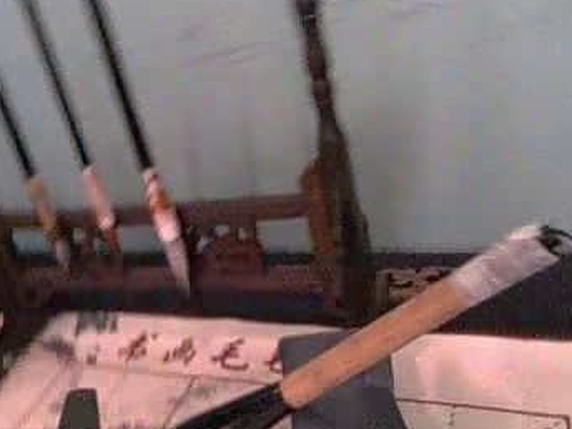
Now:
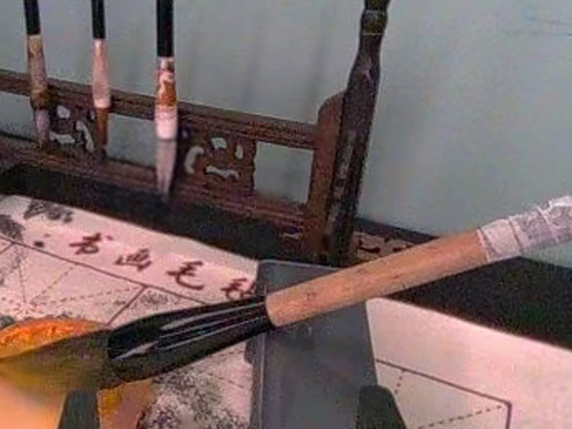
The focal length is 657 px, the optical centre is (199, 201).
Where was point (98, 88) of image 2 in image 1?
[100, 209]
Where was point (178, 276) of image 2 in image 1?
[223, 360]
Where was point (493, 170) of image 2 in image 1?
[501, 176]
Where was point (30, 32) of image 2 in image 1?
[28, 175]
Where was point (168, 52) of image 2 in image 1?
[149, 163]
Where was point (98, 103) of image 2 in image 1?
[104, 223]
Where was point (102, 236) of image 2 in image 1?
[147, 336]
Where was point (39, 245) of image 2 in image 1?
[91, 359]
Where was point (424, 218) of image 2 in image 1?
[453, 238]
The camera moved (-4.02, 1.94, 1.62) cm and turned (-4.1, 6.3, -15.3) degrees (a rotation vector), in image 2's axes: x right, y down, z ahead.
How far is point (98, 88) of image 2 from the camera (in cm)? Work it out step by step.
In image 1: (100, 209)
Lens distortion: small
With the camera's turn undone = (100, 209) rotated by (4.1, -6.3, 15.3) degrees = (33, 125)
Disparity in x = 33 - 98 = -65 px
Pixels from centre = 33 - 199 = -166 px
Depth = (focal length × move right - pixels from centre × move ahead) / disparity = (657 × (-4.02) - (-166) × 1.62) / (-65) = (-2641.14 - (-268.92)) / (-65) = -2372.22 / (-65) = 36.5 cm
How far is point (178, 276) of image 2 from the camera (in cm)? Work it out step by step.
In image 1: (223, 360)
Lens distortion: small
With the camera's turn undone = (223, 360) rotated by (4.1, -6.3, 15.3) degrees = (115, 303)
Disparity in x = 115 - 178 = -63 px
Pixels from centre = 115 - 199 = -84 px
Depth = (focal length × move right - pixels from centre × move ahead) / disparity = (657 × (-4.02) - (-84) × 1.62) / (-63) = (-2641.14 - (-136.08)) / (-63) = -2505.06 / (-63) = 39.8 cm
